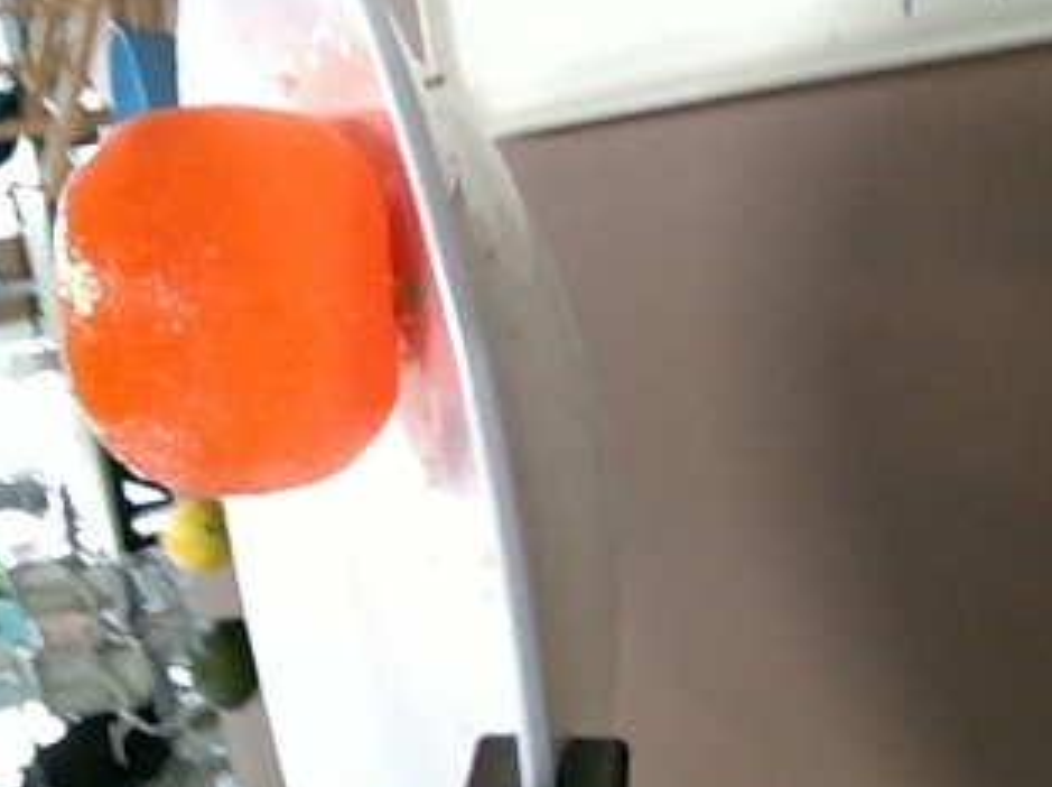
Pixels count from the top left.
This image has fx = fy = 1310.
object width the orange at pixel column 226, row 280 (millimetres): 53
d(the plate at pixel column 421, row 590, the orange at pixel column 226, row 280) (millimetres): 77
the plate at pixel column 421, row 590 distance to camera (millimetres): 249
